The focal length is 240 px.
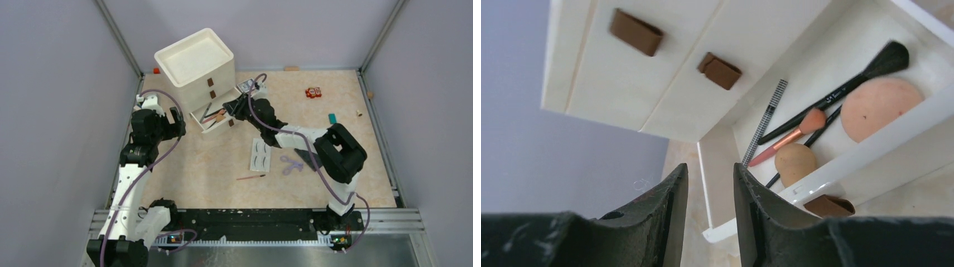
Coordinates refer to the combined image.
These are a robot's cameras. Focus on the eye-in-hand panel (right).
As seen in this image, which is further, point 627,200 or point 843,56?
point 627,200

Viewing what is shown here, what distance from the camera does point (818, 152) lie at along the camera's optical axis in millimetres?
245

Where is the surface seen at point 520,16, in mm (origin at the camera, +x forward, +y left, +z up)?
(480, 397, 240)

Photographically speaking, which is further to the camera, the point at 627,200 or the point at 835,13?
the point at 627,200

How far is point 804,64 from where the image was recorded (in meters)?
0.282

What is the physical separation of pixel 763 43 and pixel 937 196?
0.173 m

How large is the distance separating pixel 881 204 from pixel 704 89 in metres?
0.185

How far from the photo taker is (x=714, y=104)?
0.854ft

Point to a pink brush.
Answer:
(788, 138)

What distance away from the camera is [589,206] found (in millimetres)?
561

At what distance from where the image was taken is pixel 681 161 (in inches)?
20.52

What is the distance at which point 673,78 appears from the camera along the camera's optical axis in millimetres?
223

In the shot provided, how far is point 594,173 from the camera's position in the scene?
0.564 m

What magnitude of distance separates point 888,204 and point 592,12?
0.872 feet

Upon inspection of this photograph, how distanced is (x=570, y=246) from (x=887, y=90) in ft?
0.742

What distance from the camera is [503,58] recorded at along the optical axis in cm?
46.8

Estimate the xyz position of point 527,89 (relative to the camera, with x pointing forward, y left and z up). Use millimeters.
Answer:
(490, 391, 93)

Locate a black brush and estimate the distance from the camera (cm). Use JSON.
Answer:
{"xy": [837, 89], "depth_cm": 22.8}

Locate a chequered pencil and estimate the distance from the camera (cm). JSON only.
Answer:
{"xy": [766, 121], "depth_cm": 30.9}

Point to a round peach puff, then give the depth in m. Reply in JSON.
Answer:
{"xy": [880, 108], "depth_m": 0.191}

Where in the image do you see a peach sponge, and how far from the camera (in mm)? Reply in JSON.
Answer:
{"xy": [795, 162], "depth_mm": 215}

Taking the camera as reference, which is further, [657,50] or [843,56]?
[843,56]
